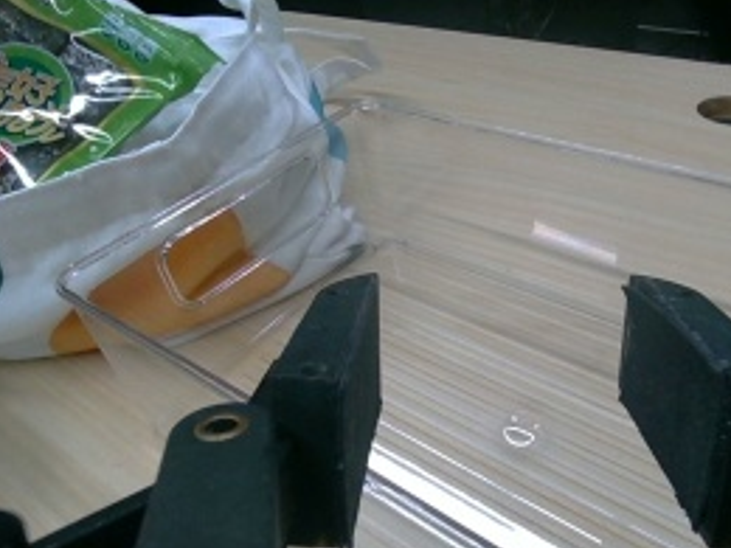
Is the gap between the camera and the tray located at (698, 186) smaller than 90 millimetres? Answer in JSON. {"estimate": false}
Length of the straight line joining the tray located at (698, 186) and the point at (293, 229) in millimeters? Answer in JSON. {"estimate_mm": 175}
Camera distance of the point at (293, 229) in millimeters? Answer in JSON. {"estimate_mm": 293}
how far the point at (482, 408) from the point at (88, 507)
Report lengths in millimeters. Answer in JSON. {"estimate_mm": 147}
